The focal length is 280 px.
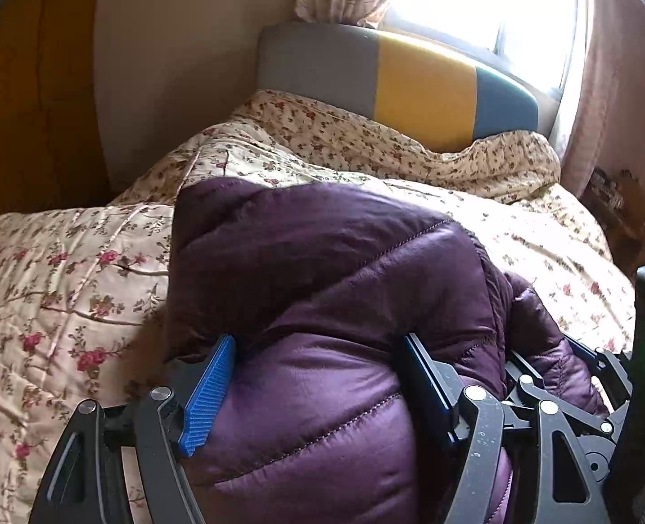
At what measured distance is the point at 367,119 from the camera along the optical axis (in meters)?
0.746

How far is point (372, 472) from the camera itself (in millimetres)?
65

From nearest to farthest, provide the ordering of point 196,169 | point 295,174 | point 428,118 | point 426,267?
point 426,267 < point 196,169 < point 295,174 < point 428,118

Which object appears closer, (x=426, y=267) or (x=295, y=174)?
(x=426, y=267)

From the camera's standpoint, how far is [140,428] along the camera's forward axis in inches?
2.01

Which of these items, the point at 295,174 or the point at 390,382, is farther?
the point at 295,174

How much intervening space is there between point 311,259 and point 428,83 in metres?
0.923

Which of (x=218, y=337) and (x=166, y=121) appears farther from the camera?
(x=166, y=121)

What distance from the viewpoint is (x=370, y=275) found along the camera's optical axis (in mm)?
110

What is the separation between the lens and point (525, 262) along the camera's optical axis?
0.323m

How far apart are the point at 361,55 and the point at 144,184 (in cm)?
72.7

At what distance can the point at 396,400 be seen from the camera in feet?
0.284

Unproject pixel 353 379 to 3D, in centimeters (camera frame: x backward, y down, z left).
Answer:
(-9.0, 4.1, -1.1)

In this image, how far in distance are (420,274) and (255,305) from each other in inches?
2.78

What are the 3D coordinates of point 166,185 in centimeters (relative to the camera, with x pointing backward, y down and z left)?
(-49.9, -16.1, 32.5)

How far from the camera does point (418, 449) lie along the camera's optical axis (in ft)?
0.234

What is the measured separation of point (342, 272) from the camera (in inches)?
4.43

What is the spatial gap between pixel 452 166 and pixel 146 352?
35.41 inches

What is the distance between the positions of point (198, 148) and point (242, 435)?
1.977 ft

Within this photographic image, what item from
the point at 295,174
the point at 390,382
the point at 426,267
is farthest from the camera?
the point at 295,174

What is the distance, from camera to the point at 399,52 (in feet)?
2.243

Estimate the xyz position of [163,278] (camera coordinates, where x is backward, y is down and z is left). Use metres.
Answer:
(-0.216, 0.014, 0.139)

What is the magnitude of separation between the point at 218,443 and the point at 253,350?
43 millimetres
